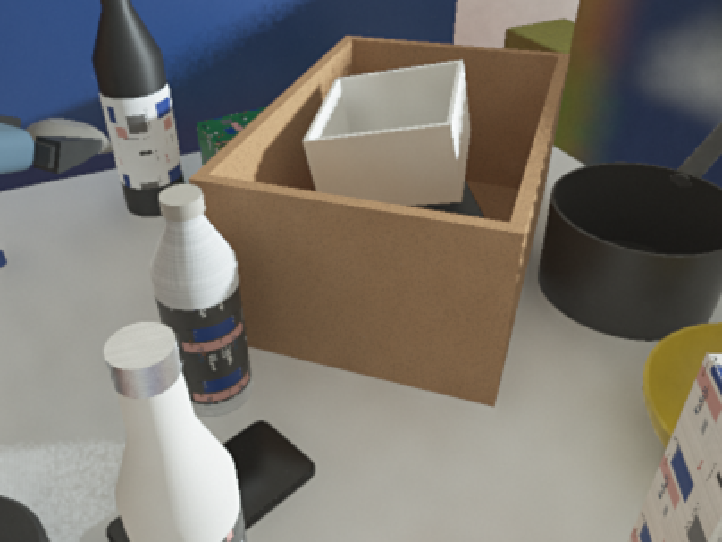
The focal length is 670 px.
<question>How far do you reckon the surface at <653, 265> is from the surface at <129, 308> (centimetres)? Roughly is fine. Leave out the unit.</question>
<answer>49</answer>
<question>Tell me how far it is between the pot near <646, 222> and the bottle near <201, 304>. In centimetres, please. Roughly is fine. Leave out the unit.</question>
<answer>49</answer>
<question>The surface at <229, 398> closer than 20cm to the lens? Answer yes or no.</question>
<answer>No.</answer>
